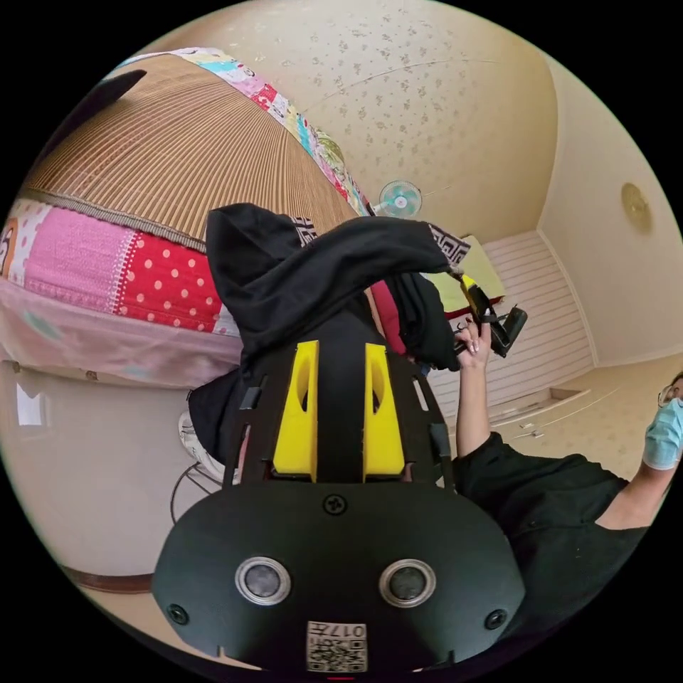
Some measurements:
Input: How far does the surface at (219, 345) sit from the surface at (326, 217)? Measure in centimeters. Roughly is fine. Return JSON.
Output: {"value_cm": 55}
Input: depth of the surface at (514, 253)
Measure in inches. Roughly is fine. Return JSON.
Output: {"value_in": 83}
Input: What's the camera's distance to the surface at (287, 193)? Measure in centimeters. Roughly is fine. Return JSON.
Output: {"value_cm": 39}
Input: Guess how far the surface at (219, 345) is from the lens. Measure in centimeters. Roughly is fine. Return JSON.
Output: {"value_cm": 25}
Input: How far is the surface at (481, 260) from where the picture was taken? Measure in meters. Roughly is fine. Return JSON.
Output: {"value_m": 2.05}
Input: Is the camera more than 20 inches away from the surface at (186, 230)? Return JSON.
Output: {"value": false}
